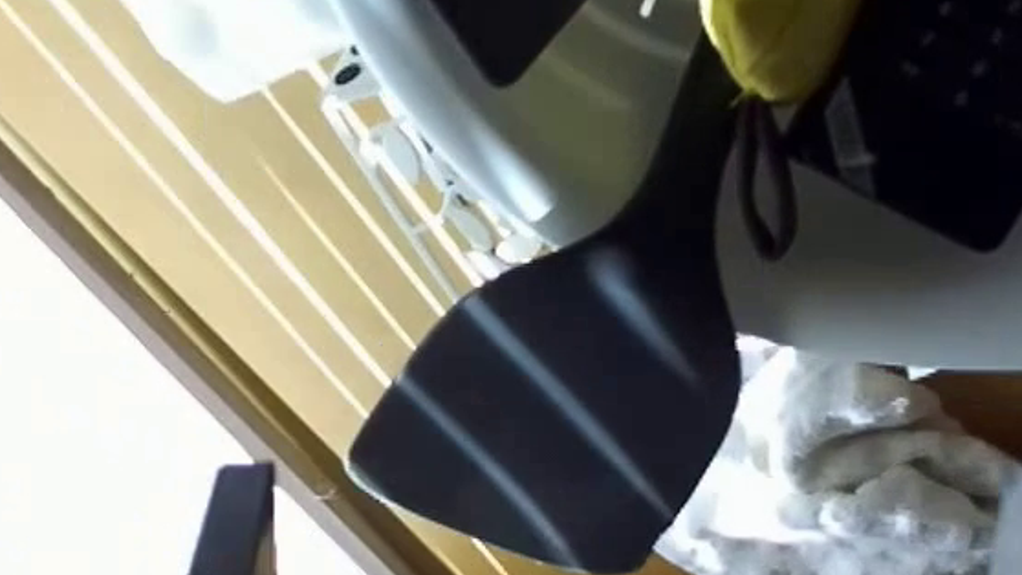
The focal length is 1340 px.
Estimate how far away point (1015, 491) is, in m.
0.156
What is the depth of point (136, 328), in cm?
65.1
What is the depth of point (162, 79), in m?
0.546
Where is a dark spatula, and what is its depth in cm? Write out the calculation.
Location: (541, 434)
Edges: (529, 262), (733, 406)
Size in the image = sqrt((733 - 529)^2 + (406 - 262)^2) = 250 px
Actual size ≈ 6.1 cm
Depth = focal length * actual size / size in the image = 1340 * 6.1 / 250 = 32.7 cm
